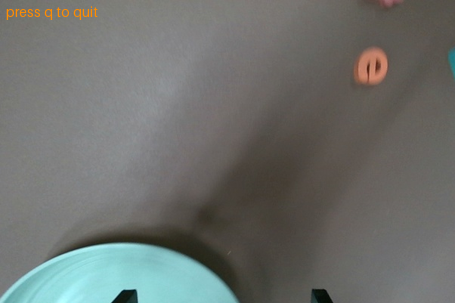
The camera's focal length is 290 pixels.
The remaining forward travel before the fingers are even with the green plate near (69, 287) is 0.06m.
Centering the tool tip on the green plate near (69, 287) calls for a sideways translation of 0.13m to the left.
